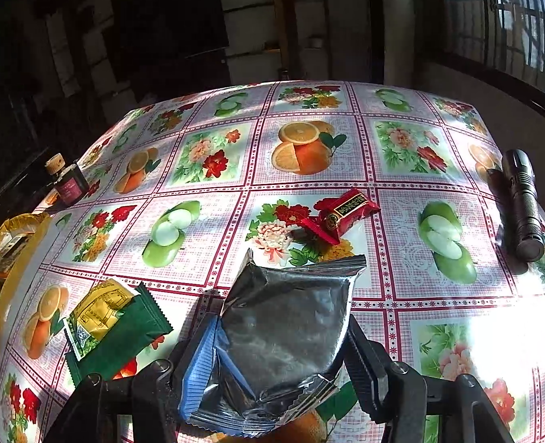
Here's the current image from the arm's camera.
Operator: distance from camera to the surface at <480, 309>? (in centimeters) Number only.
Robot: 12.2
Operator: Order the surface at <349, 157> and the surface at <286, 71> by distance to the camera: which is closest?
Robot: surface at <349, 157>
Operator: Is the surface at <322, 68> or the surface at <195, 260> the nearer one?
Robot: surface at <195, 260>
